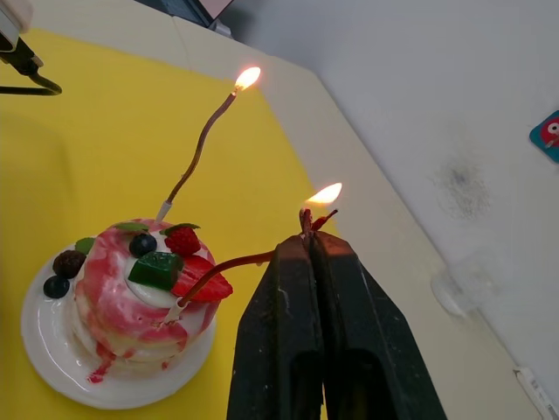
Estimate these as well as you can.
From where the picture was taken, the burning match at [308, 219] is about 4.1 in away.
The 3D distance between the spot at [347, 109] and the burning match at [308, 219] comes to 30.9 in.
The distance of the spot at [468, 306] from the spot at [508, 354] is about 5.0 in.
